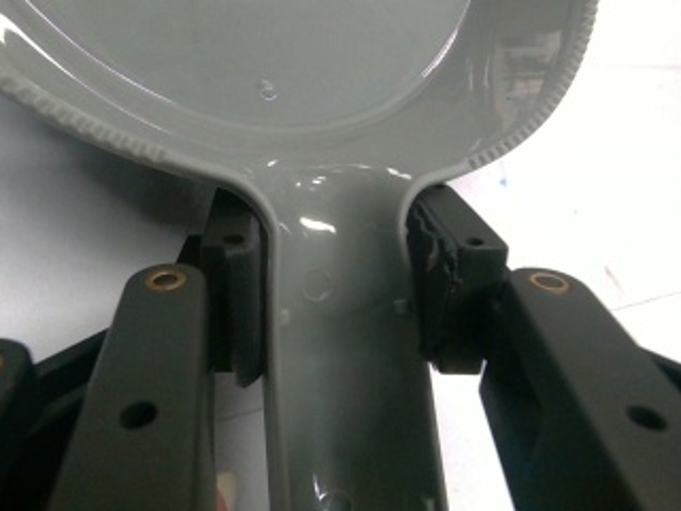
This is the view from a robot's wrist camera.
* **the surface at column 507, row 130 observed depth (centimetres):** 11.4
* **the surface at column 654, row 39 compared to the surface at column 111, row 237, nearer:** surface at column 111, row 237
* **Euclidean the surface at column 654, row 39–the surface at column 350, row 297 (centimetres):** 18.9
